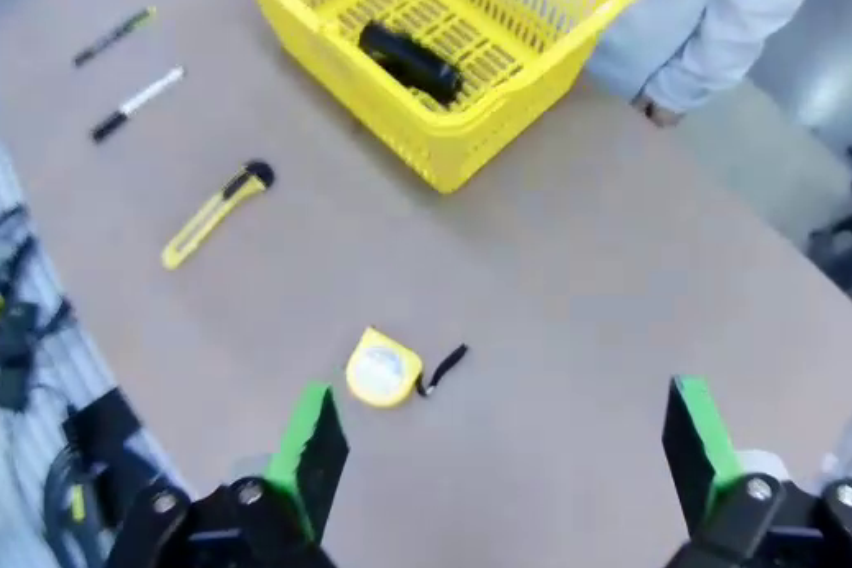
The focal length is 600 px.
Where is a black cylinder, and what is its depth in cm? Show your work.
Pixel: (407, 63)
Endpoints: (361, 30), (458, 95)
Apparent span = sqrt((458 - 361)^2 + (95 - 30)^2) = 117 px
Real span ≈ 12.3 cm
Distance = focal length * real span / apparent span = 600 * 12.3 / 117 = 63.1 cm
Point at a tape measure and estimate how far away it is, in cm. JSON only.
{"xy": [384, 371], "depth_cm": 48.3}
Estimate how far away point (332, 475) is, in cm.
11.8
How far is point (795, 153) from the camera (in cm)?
182.7
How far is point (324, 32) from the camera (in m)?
0.421
